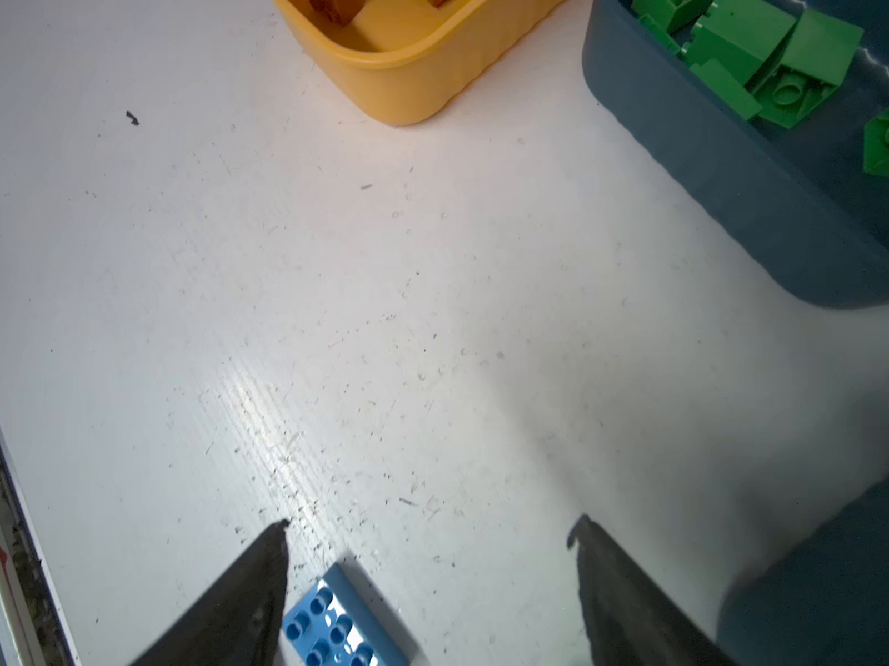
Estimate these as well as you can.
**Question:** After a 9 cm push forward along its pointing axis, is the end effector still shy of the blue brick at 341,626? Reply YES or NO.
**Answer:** NO

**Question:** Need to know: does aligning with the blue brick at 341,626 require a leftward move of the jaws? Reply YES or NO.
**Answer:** YES

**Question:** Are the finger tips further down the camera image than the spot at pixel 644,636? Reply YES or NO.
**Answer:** NO

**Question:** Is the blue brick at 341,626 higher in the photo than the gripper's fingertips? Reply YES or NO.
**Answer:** NO

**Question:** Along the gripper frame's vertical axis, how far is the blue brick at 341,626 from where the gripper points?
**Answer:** down by 11.9 cm

